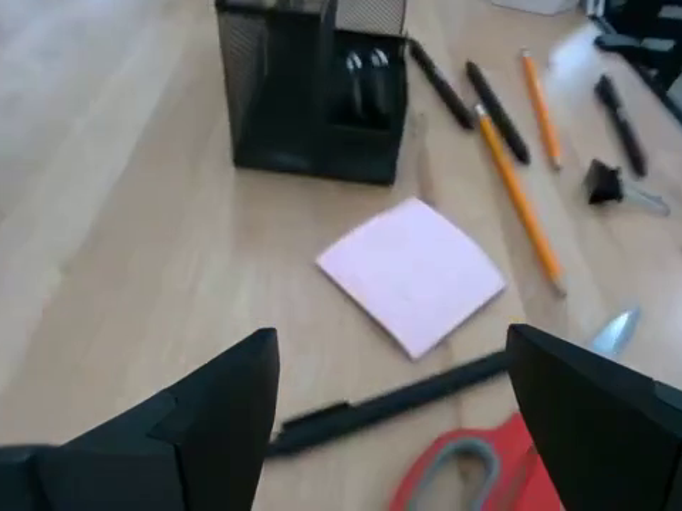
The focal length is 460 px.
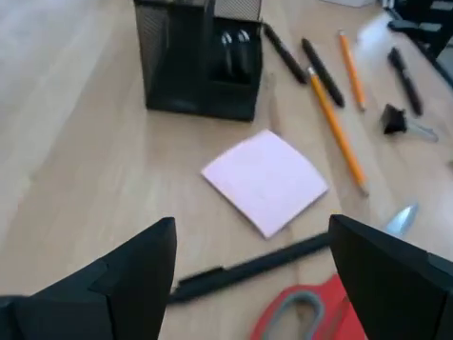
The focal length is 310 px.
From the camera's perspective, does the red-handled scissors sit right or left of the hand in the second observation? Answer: Right.
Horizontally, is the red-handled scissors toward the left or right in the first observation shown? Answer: Right.
